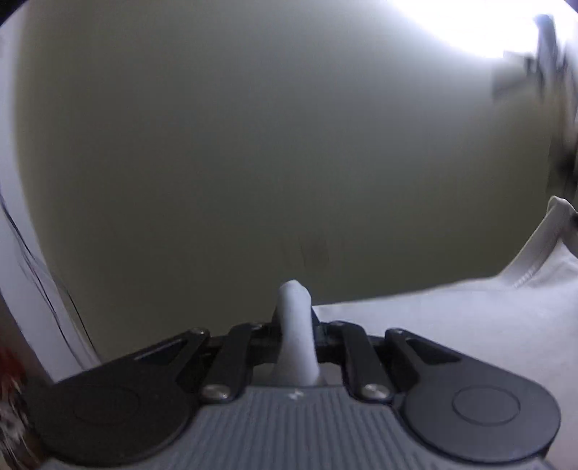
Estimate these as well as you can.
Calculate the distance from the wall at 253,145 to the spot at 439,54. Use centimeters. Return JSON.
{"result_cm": 26.7}
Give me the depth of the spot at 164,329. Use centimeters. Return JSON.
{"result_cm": 36.9}
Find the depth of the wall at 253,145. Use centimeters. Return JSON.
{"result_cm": 28.5}
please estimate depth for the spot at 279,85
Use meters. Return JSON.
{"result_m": 0.261}
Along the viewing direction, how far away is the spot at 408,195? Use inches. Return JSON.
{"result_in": 11.7}
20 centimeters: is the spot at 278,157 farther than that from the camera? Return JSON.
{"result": true}
